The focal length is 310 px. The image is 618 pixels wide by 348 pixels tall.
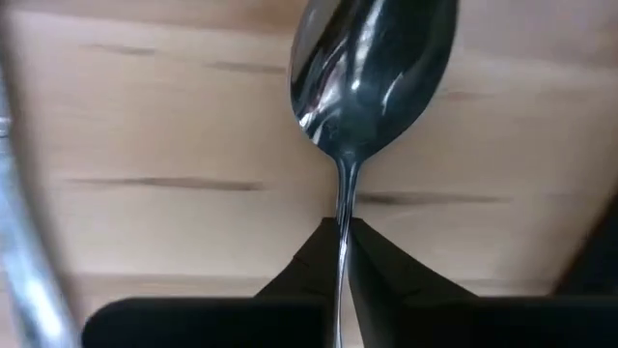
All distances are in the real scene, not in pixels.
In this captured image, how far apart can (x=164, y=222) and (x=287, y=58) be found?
0.064 metres

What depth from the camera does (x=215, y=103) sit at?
8.5cm

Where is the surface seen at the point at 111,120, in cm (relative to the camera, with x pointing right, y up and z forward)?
(-5.4, 1.5, 8.4)

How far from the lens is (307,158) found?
0.095m

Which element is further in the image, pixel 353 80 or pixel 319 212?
pixel 319 212

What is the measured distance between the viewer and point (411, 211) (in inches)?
4.24

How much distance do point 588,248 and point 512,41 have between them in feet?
0.307

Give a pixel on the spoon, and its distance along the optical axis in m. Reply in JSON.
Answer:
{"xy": [372, 72], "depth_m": 0.081}

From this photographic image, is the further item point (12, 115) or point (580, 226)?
point (580, 226)

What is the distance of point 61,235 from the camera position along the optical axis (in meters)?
0.099

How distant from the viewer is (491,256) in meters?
0.121

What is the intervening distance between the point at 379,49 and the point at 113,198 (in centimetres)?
8.8

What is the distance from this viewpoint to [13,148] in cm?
8.5

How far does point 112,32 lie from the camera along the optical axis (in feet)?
0.246

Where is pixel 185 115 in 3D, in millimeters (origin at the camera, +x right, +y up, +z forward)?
(-35, 17, 86)

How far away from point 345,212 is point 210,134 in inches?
1.86

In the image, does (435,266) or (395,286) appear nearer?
(395,286)

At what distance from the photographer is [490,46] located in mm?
86
